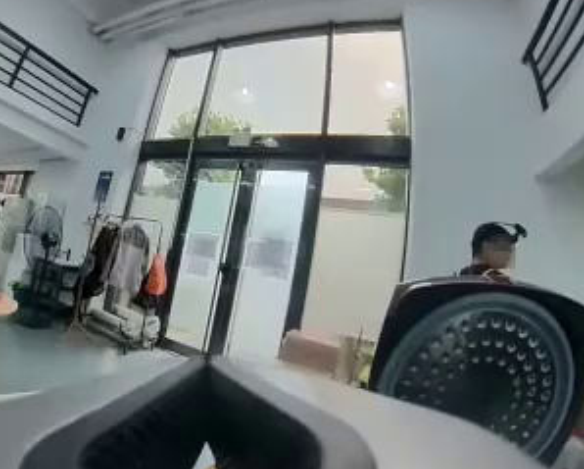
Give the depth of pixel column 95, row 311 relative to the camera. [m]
Looks like 3.217 meters.
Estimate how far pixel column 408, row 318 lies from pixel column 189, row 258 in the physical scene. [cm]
roughly 337.2 centimeters
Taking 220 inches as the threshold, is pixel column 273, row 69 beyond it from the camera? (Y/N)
N.
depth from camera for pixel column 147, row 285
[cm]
290.1 centimeters, roughly.
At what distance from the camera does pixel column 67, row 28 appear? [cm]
It's 316.9 centimeters away.
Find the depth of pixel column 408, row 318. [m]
Its depth is about 0.321 meters.
